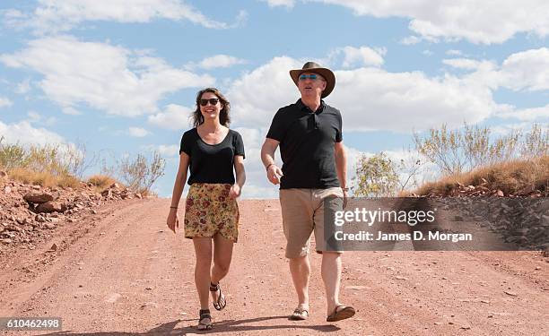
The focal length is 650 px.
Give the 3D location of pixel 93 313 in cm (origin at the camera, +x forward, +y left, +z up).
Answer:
(694, 194, -156)

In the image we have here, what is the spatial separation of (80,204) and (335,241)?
1052cm

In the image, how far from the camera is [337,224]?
590 cm

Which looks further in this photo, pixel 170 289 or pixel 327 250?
pixel 170 289

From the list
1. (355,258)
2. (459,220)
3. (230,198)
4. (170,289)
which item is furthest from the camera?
(459,220)

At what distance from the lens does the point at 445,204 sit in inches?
522

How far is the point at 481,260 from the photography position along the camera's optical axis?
962cm

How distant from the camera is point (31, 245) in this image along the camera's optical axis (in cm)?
1193

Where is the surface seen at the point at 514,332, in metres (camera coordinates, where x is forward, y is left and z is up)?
(6.05, -2.25, -1.55)

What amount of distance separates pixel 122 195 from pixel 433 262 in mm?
10236

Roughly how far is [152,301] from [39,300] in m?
1.45

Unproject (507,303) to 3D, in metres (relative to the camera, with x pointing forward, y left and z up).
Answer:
(7.23, -2.61, -1.52)

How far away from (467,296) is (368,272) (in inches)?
62.1

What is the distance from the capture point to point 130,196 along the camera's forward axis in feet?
58.1

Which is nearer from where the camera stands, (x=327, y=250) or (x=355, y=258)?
(x=327, y=250)

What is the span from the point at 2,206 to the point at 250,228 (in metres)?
5.81

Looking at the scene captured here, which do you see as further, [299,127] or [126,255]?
[126,255]

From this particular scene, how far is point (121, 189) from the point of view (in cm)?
1791

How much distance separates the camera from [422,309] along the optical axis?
22.5 ft

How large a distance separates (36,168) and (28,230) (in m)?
6.04

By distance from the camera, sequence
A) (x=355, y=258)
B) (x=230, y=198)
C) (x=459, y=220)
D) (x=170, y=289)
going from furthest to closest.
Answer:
1. (x=459, y=220)
2. (x=355, y=258)
3. (x=170, y=289)
4. (x=230, y=198)

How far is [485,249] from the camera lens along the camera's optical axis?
1032cm

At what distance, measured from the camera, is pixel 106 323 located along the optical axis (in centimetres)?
647
